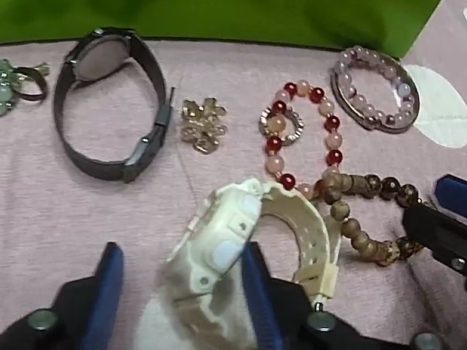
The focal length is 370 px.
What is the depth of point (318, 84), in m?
0.198
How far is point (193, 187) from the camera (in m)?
0.162
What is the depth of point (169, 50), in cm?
20.1
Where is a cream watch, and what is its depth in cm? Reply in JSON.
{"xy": [201, 270], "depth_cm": 11.0}
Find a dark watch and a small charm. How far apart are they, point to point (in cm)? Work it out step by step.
Dark watch: at (102, 53), depth ≈ 17.0 cm
Small charm: at (201, 128), depth ≈ 16.4 cm
Gap across the image ≈ 6.1 cm
Depth gap = 17.0 − 16.4 = 0.6 cm
Straight-line distance = √(gap across the image² + depth gap²) = √(6.1² + 0.6²) = 6.1 cm
